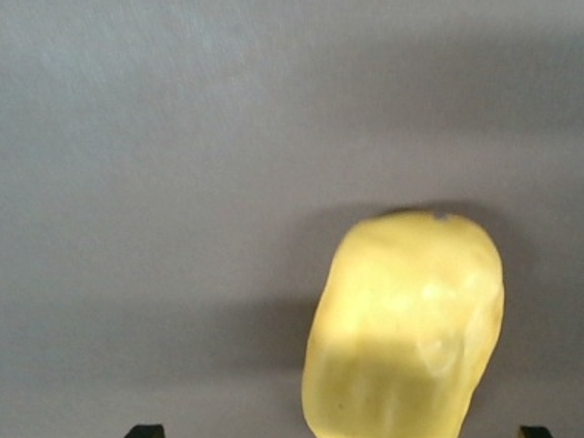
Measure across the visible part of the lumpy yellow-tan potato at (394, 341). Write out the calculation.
Actual span ≈ 5.5 cm
Opposite edges: (316, 316), (483, 370)
Apparent span = sqrt((483 - 316)^2 + (370 - 316)^2) = 176 px
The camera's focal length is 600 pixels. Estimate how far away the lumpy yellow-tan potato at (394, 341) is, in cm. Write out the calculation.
Distance = focal length * actual span / apparent span = 600 * 5.5 / 176 = 18.8 cm
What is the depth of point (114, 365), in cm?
21.8
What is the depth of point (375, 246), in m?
0.177
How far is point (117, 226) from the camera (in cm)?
20.5
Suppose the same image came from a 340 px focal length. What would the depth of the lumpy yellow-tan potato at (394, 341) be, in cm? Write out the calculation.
Distance = focal length * actual span / apparent span = 340 * 5.5 / 176 = 10.6 cm
